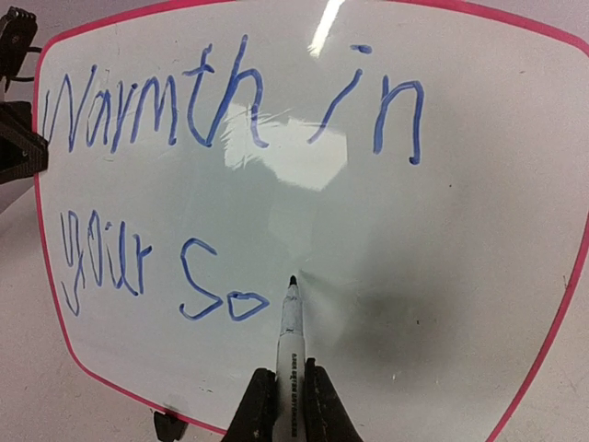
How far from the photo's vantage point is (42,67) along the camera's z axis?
0.527 ft

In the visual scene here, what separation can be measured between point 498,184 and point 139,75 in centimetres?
18.1

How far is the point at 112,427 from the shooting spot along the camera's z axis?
214 millimetres

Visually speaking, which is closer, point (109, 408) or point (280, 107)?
point (280, 107)

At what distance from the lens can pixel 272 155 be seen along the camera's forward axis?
136 mm

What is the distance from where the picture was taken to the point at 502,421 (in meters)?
0.140

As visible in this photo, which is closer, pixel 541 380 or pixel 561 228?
pixel 561 228

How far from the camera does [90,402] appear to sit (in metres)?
0.228

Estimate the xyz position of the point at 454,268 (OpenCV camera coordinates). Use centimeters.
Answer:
(7.5, 2.1, 12.8)

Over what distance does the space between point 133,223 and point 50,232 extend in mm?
95

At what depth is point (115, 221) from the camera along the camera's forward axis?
0.558 feet

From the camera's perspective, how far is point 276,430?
71 millimetres

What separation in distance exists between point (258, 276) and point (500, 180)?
12.0 centimetres

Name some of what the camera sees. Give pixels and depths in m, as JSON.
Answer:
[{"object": "marker", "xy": [288, 343], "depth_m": 0.106}]

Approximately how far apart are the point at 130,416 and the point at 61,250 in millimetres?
157

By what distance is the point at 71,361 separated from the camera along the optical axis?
257 mm

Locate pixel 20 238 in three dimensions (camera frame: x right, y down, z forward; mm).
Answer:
(-432, 26, 389)

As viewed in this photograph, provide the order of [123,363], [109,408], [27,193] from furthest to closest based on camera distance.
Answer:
[27,193] → [109,408] → [123,363]
